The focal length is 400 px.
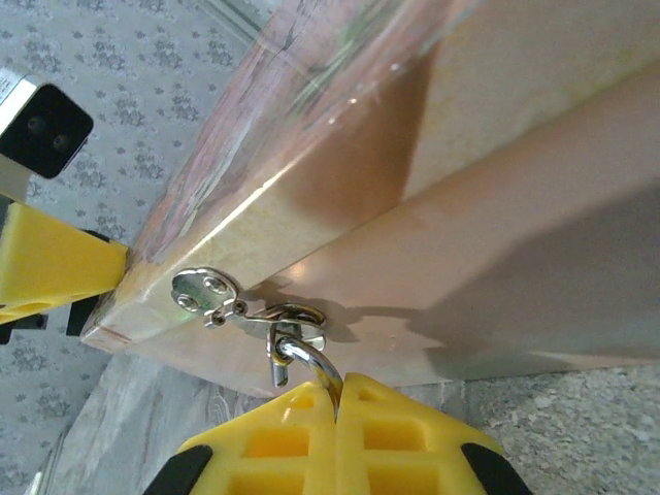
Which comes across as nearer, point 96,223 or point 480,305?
point 480,305

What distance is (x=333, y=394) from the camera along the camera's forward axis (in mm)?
84

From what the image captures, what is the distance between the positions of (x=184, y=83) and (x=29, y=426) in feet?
1.950

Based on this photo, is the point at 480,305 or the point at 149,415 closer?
the point at 480,305

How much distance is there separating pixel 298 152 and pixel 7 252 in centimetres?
12.6

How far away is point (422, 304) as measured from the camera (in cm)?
8.0

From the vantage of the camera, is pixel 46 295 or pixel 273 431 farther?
pixel 46 295

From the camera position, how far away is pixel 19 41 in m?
0.565

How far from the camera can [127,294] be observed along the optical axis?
4.46 inches

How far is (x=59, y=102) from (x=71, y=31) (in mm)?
525

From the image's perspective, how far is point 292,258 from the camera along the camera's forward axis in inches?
2.86

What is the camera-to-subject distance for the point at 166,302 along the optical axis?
99 mm

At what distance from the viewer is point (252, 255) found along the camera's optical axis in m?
0.074

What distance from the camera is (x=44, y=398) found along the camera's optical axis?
24.31 inches

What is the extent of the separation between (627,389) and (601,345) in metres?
0.013

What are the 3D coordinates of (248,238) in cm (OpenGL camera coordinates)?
(-1.4, 0.2, -6.9)

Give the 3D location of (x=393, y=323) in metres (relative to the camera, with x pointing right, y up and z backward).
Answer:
(0.014, -0.017, -0.090)
